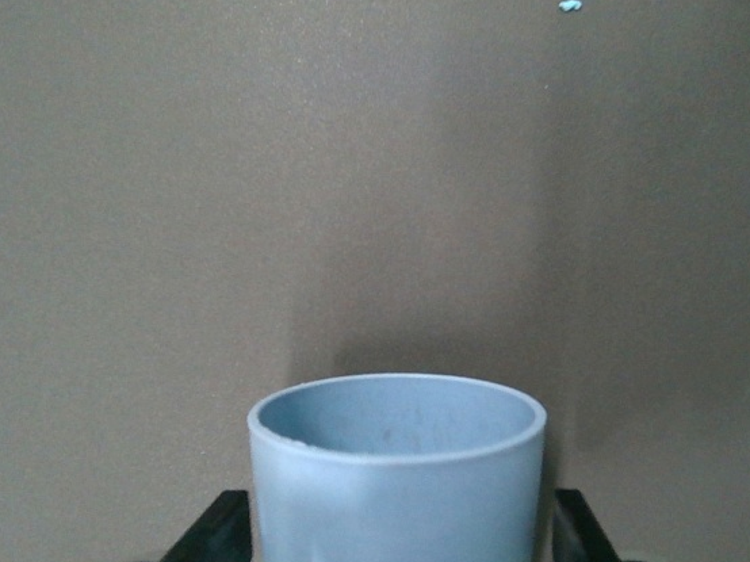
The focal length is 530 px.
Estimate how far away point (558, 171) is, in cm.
17.9
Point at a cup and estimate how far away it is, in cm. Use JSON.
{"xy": [397, 481], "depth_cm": 11.6}
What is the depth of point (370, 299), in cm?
18.1
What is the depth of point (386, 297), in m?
0.181
